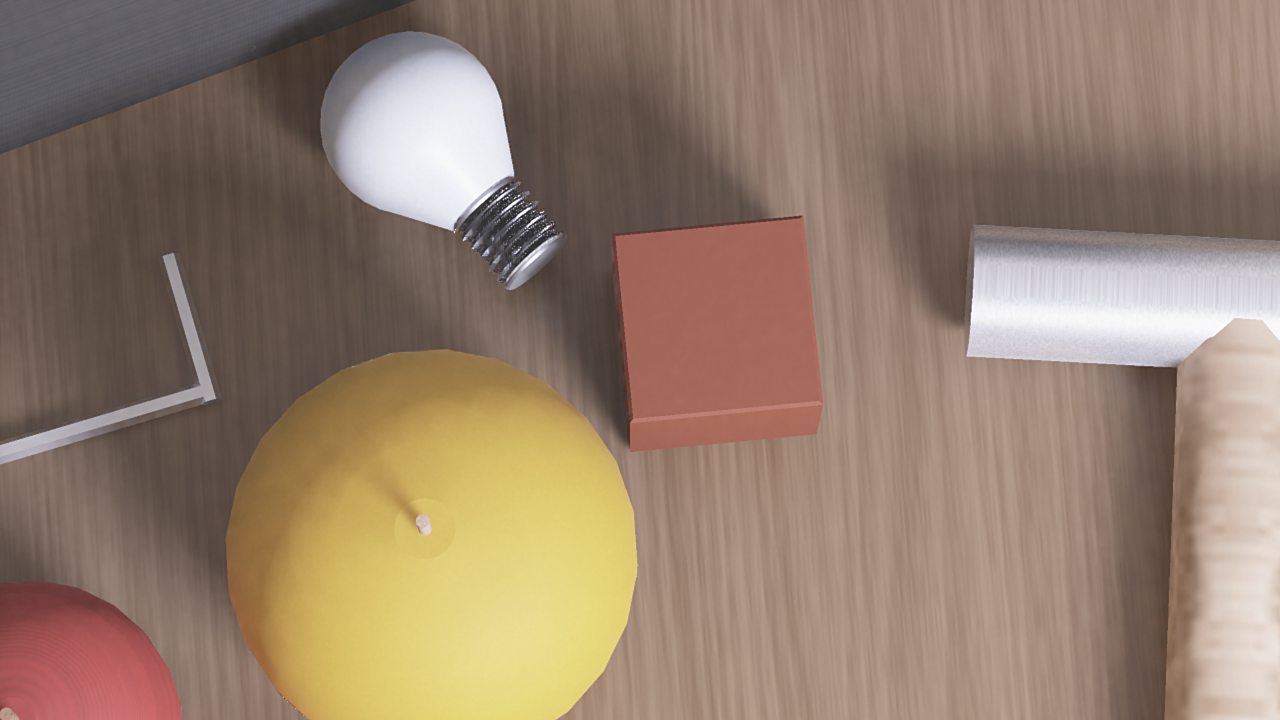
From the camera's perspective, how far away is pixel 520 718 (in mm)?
993

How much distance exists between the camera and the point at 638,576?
41.28 inches

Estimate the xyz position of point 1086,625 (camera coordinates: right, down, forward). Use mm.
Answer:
(90, 54, 1047)

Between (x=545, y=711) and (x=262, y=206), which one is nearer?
(x=545, y=711)

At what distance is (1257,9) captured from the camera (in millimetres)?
1069

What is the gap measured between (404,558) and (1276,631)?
17.8 centimetres

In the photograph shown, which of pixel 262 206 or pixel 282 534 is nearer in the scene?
pixel 282 534

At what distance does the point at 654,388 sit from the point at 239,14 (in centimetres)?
11.1

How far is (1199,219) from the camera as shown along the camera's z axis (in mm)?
1061

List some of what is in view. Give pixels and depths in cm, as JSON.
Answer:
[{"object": "cube", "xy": [716, 333], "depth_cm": 101.8}]

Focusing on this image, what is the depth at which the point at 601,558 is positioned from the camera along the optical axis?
3.247ft

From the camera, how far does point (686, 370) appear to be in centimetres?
101.7

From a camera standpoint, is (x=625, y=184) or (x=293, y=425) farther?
(x=625, y=184)

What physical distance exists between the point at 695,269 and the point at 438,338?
0.213ft

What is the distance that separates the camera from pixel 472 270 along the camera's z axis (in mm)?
1059

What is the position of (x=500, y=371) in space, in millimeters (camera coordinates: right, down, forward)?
(-27, 2, 1001)

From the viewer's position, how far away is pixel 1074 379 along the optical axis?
105.6 centimetres

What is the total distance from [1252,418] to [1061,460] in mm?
44
